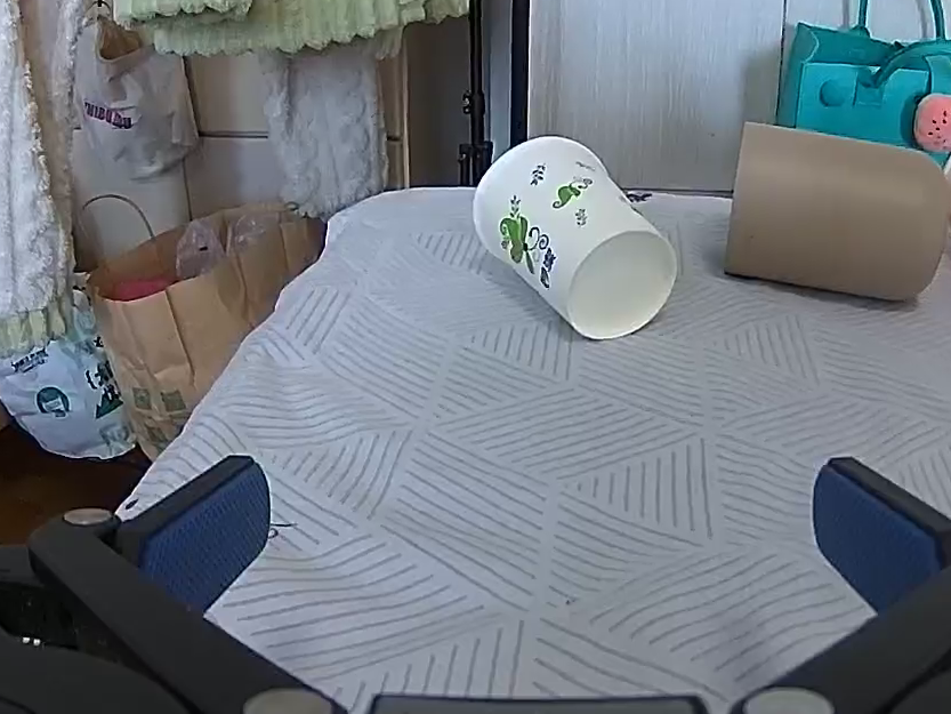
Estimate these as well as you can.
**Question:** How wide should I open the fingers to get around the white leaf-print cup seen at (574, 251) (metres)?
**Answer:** 0.055 m

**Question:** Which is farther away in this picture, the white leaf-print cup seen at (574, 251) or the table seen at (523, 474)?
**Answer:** the white leaf-print cup

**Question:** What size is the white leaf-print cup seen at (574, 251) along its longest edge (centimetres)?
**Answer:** 9.9 cm

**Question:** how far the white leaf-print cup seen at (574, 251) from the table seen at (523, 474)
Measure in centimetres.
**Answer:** 10.3 cm

